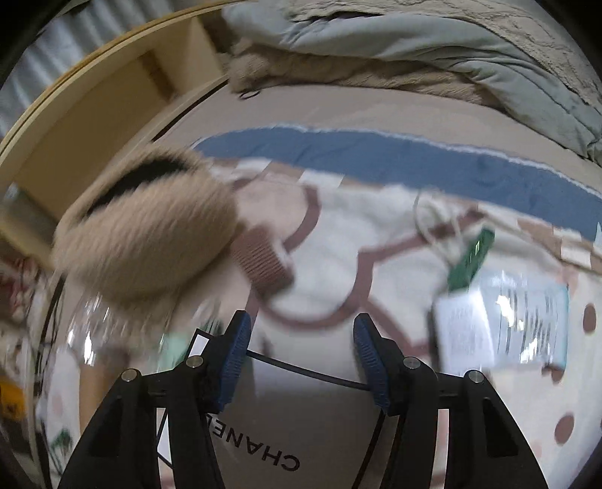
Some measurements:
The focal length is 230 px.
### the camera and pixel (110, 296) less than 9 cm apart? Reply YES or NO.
NO

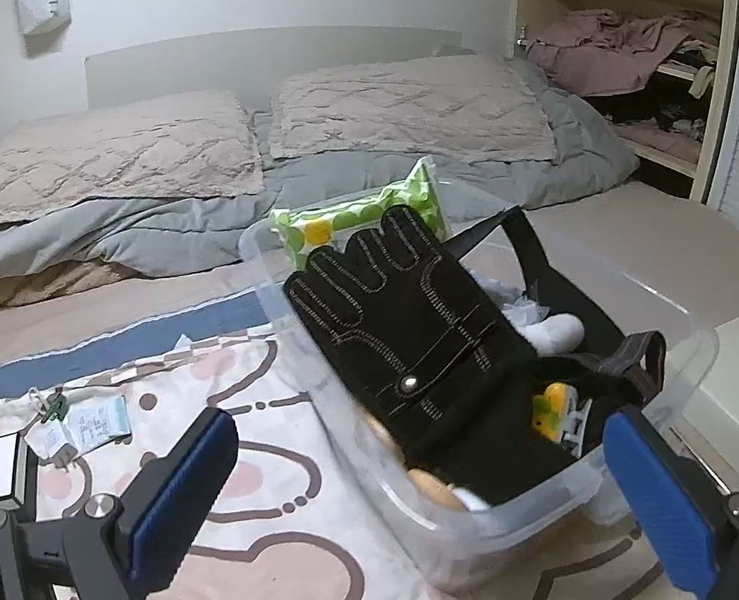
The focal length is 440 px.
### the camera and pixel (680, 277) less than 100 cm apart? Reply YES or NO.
YES

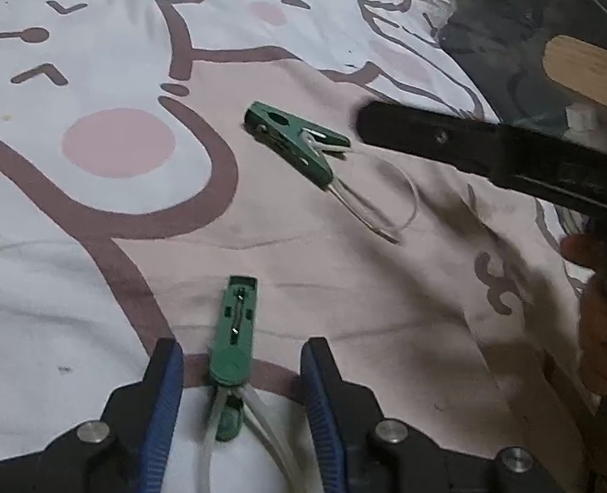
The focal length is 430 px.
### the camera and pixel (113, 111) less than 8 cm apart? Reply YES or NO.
NO

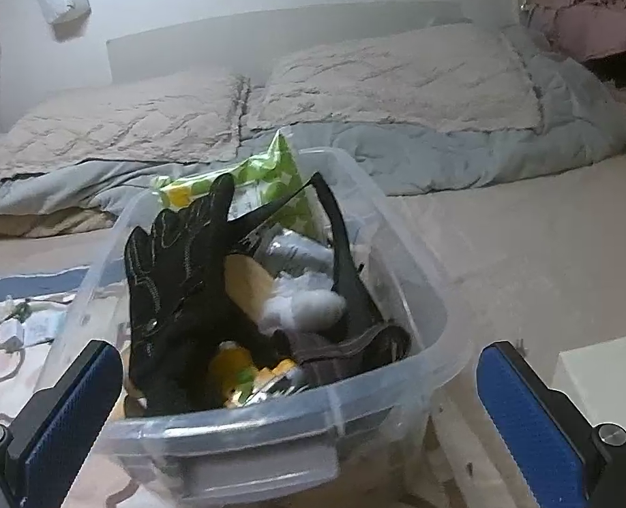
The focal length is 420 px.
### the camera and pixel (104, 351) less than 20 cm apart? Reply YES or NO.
YES

